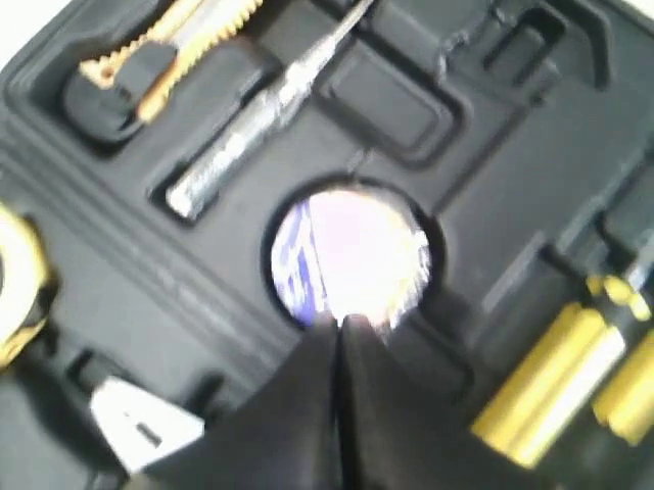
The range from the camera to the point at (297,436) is 6.6 centimeters.
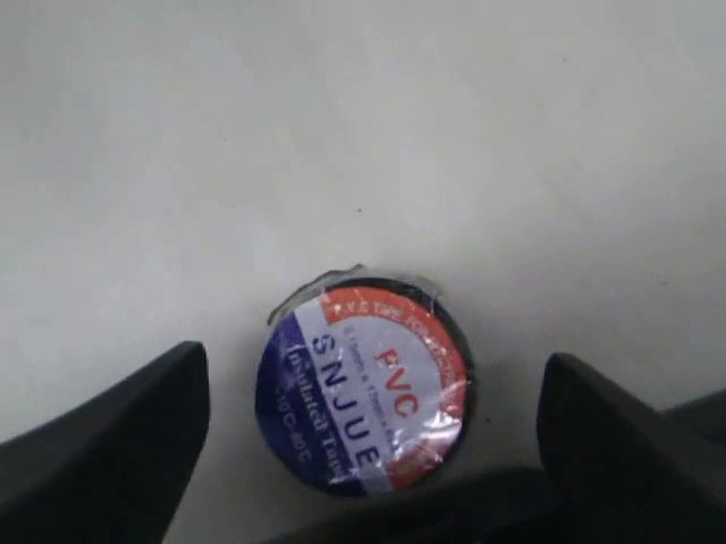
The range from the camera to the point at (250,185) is 16.3 centimeters.
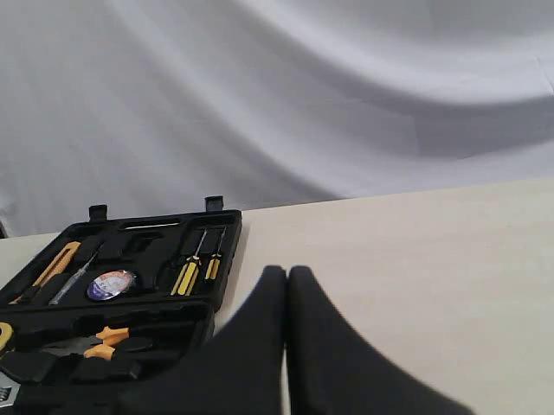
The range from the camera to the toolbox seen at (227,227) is 59.1 centimeters.
